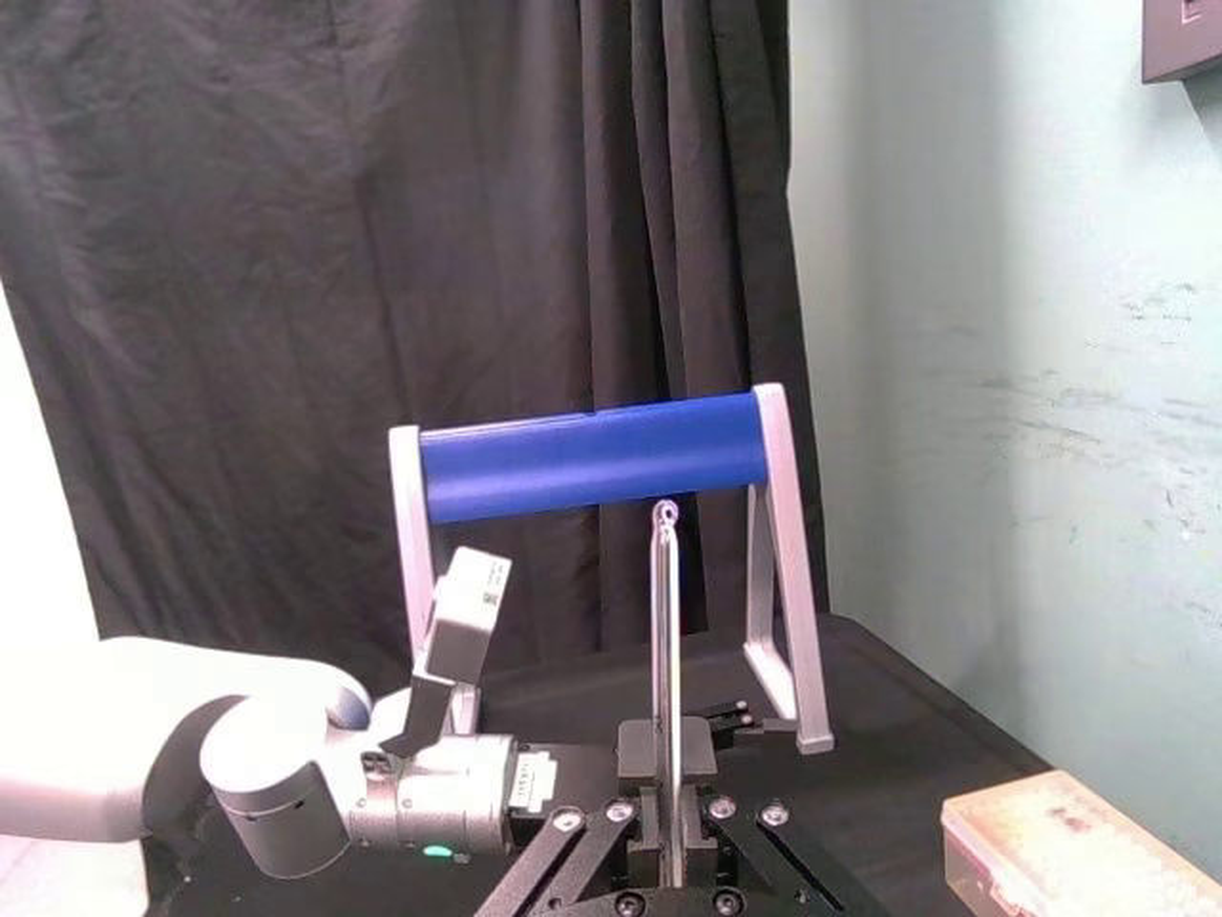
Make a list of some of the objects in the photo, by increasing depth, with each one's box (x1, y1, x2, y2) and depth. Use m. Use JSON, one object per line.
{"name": "clear plastic box", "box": [941, 772, 1222, 917], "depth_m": 0.392}
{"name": "black curtain", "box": [0, 0, 827, 692], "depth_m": 1.225}

